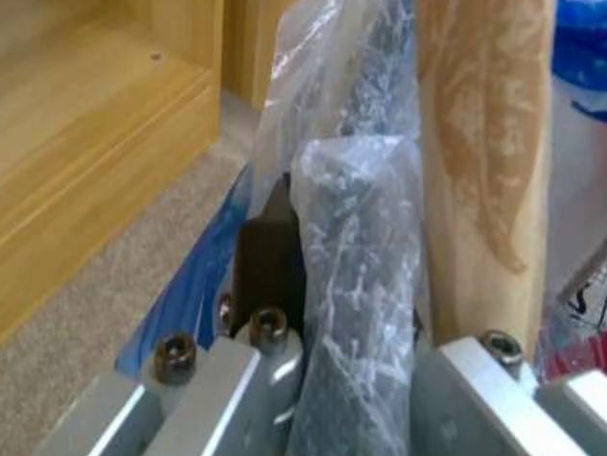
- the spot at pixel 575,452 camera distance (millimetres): 72
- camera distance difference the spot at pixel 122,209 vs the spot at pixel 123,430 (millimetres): 455
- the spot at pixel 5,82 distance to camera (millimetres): 516
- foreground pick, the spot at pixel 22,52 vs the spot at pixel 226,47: spot at pixel 22,52
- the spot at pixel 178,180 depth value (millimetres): 609
